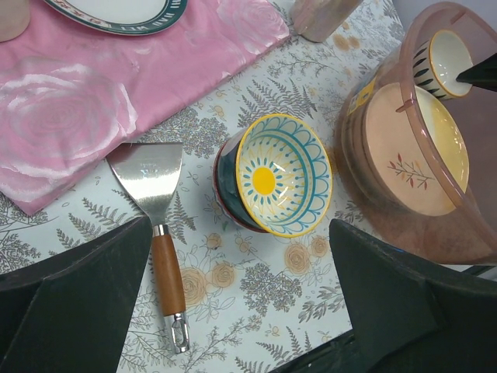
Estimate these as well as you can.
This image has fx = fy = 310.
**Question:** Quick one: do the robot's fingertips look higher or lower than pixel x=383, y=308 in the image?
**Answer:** higher

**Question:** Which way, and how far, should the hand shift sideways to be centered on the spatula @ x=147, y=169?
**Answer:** 10.4 cm to the left

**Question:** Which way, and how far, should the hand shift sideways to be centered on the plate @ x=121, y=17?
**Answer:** 15.0 cm to the left

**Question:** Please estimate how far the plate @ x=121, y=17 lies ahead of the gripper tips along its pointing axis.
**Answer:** 31.8 cm

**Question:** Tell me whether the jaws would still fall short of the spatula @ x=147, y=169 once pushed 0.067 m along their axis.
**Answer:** yes

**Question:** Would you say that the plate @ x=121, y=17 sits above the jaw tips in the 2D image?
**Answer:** yes

